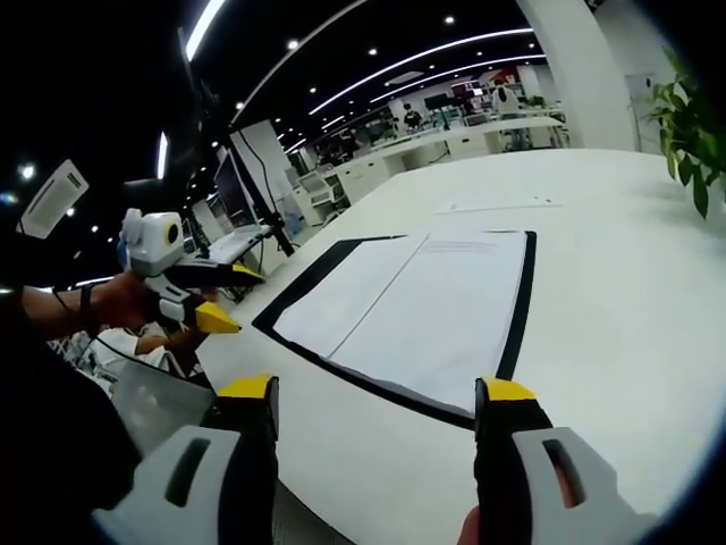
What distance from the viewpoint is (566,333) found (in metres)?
0.179

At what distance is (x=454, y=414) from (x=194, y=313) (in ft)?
0.875

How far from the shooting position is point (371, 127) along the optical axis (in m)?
4.868

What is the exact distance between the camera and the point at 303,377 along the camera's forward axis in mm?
287

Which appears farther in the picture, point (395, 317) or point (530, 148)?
point (530, 148)

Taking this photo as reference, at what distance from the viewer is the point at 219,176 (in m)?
0.635

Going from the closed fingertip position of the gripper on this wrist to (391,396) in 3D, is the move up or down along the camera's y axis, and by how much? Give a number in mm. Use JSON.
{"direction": "down", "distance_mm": 57}

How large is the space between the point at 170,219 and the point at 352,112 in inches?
238.98

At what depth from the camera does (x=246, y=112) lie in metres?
3.365

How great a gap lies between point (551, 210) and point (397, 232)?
0.343m

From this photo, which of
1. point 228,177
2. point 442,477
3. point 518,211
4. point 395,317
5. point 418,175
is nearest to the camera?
point 442,477

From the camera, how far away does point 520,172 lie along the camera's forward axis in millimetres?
577

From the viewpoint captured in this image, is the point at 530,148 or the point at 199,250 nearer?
the point at 199,250

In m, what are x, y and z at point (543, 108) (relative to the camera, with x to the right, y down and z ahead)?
(3.571, -3.531, 3.049)

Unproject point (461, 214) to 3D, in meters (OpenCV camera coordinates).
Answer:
(0.194, -0.140, 0.488)

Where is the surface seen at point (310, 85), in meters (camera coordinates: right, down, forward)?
(-1.271, -3.929, 3.613)

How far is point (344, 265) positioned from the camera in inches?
19.81

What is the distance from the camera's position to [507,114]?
2920 millimetres

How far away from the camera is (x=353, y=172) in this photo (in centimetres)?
275.7

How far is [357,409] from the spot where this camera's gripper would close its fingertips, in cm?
12.1

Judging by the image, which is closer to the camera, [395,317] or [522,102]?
[395,317]

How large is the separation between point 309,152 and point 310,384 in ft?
18.651

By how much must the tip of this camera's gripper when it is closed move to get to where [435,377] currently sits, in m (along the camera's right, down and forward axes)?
(0.054, 0.030, 0.078)

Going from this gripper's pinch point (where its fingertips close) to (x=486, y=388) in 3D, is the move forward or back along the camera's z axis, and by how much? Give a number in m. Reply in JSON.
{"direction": "back", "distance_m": 0.052}

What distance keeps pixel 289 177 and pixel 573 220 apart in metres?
3.973

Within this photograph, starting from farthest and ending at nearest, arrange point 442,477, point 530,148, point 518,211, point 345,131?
point 345,131 → point 530,148 → point 518,211 → point 442,477

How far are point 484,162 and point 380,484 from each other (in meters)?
0.980
